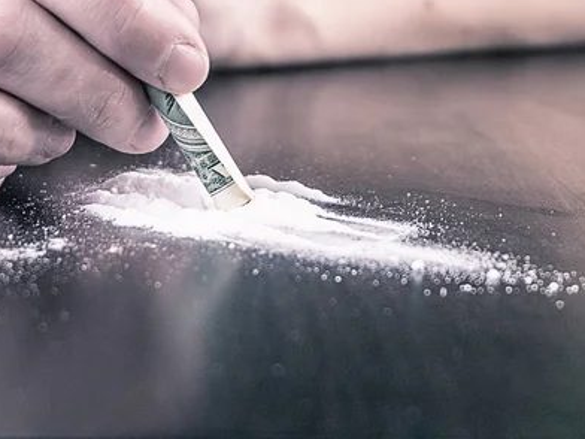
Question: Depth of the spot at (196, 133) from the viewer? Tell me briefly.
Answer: Somewhere near 276 mm.

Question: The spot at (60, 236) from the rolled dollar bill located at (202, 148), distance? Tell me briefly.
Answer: It's about 36 mm.

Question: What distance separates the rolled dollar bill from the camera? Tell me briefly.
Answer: Looks like 278 mm.

